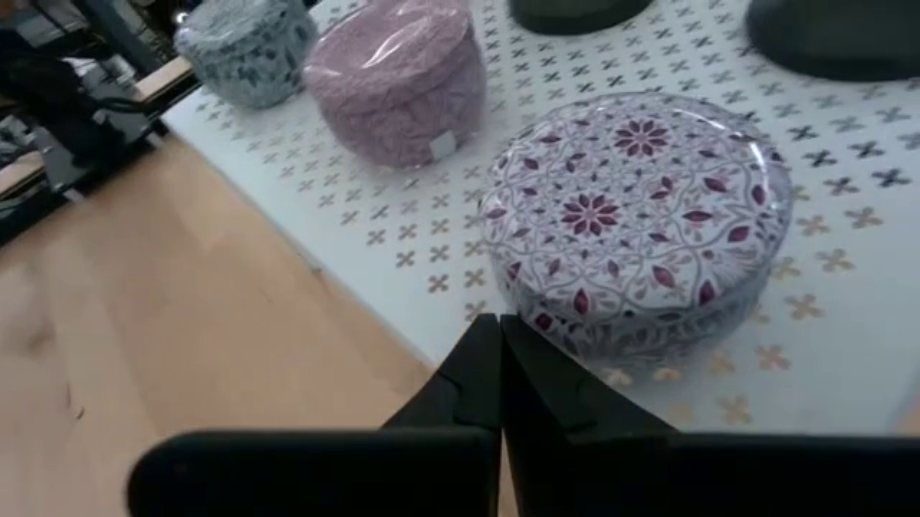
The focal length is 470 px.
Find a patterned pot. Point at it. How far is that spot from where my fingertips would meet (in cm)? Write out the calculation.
Where the fingertips would meet: pixel (503, 335), depth ≈ 10.9 cm
Patterned pot: pixel (637, 206), depth ≈ 9.4 cm
Ahead = object depth − fingertip depth = 9.4 − 10.9 = -1.5 cm
Right of the fingertips ≈ 2.6 cm
Down from the fingertips ≈ -2.9 cm
Distance = √(ahead² + right² + down²) = √((-1.5)² + 2.6² + (-2.9)²) = 4.2 cm
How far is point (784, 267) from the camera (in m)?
0.115
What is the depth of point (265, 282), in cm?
38.0
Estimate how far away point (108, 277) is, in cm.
43.7
